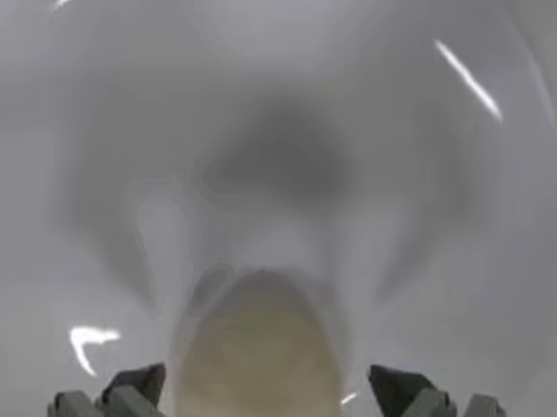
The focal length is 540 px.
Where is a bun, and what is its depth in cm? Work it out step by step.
Pixel: (254, 347)
Endpoints: (186, 347), (332, 350)
Size in the image = √((332 - 186)² + (350 - 347)²) = 146 px
True size ≈ 7.3 cm
Distance from the camera = focal length · true size / size in the image = 540 · 7.3 / 146 = 27.0 cm
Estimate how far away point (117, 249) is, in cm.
25.9
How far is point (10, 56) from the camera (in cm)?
23.7
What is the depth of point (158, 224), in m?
0.260
